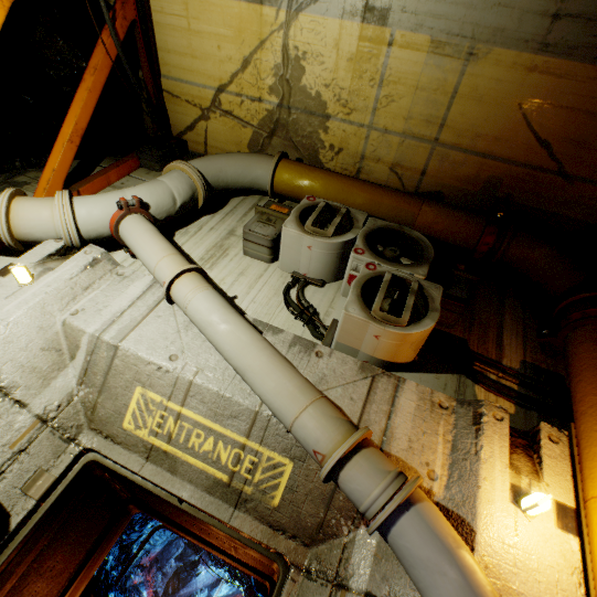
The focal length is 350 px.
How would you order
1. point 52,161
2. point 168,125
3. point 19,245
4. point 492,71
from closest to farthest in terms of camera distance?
point 19,245, point 492,71, point 52,161, point 168,125

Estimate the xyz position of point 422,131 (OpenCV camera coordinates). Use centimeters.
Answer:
(157, -212, 472)

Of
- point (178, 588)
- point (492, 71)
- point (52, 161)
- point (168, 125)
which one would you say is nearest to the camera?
point (492, 71)

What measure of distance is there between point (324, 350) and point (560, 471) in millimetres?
1919

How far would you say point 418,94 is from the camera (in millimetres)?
4485

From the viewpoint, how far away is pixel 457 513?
2.34m

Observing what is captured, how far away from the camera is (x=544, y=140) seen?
4.31 meters

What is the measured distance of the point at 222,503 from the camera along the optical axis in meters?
2.72

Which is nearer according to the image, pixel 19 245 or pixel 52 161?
pixel 19 245

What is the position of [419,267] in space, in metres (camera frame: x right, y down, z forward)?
(1.24, -0.31, 3.71)

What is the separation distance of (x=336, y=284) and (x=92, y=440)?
2.99 m

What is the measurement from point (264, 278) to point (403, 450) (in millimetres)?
2433

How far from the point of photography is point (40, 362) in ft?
9.66

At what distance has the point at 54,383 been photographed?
9.69 feet

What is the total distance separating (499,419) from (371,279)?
1.60 m

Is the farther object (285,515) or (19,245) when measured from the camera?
(19,245)

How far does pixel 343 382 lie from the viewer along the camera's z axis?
119 inches

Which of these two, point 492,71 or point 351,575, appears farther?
point 492,71

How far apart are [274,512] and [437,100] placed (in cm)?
478

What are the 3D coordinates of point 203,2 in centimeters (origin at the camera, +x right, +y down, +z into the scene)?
(-124, -383, 473)

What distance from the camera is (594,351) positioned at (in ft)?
10.4

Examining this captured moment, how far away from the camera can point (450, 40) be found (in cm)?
407

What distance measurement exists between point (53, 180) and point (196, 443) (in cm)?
389
